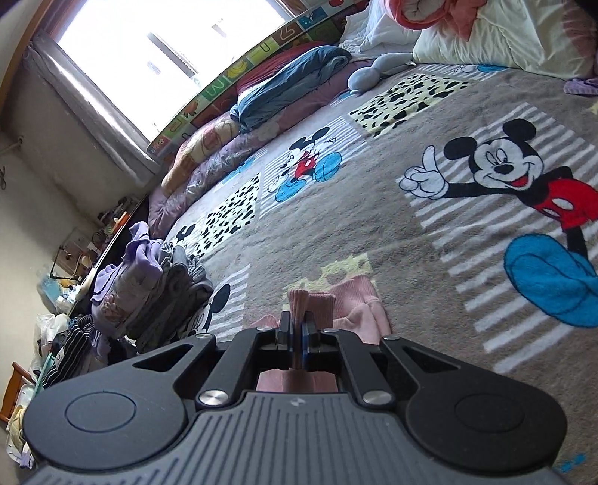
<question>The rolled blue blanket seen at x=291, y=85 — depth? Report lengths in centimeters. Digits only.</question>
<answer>103.7</answer>
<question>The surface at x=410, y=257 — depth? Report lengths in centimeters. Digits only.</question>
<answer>31.1</answer>
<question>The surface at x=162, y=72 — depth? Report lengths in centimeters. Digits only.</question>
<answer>137.6</answer>
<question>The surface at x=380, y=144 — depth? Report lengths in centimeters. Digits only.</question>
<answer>51.4</answer>
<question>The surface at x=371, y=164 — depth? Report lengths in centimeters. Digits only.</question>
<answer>48.9</answer>
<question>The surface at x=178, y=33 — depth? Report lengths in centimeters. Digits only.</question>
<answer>122.9</answer>
